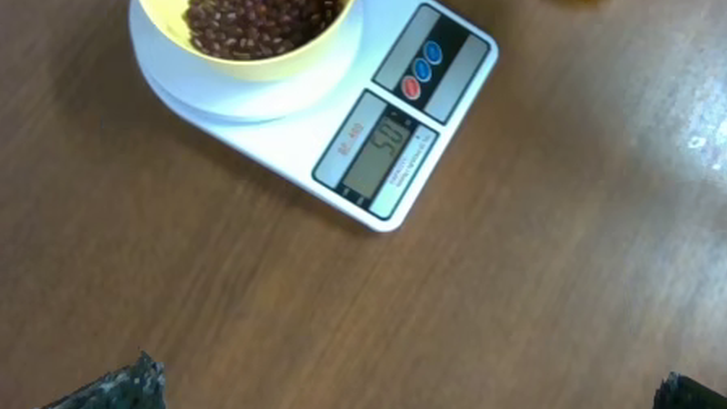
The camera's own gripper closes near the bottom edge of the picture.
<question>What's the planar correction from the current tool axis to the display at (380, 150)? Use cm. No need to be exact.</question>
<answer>left by 2, then down by 4</answer>
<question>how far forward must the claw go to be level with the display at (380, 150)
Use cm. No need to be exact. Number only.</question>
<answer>24</answer>
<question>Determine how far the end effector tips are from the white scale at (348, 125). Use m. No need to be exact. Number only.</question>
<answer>0.25</answer>
